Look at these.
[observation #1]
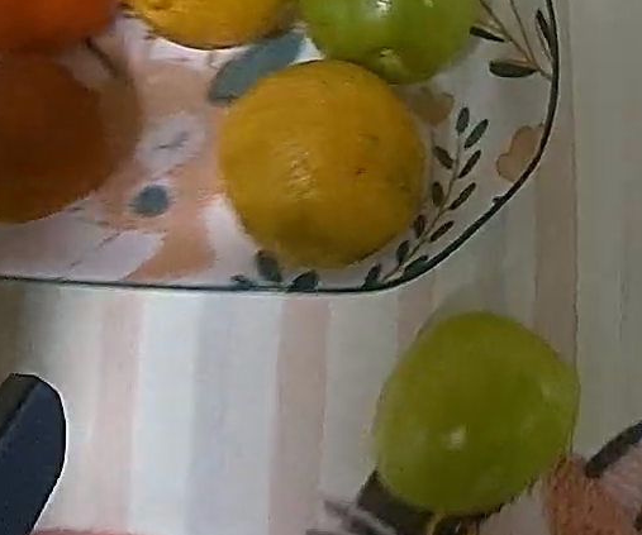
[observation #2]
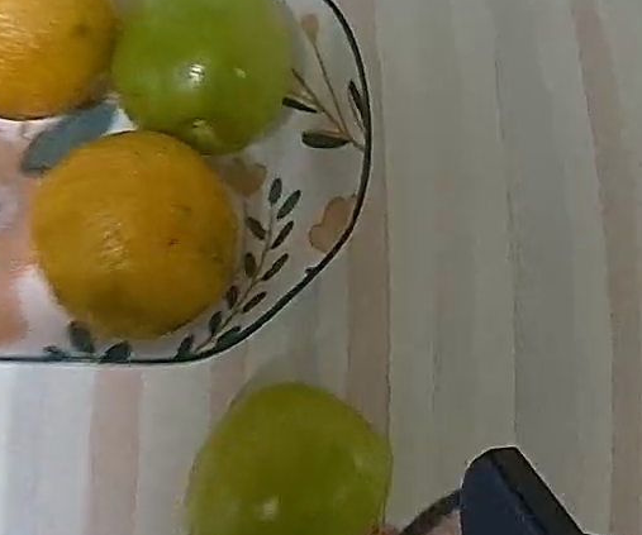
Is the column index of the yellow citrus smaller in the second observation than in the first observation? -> Yes.
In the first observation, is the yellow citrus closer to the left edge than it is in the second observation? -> No.
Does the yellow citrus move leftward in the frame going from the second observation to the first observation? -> No.
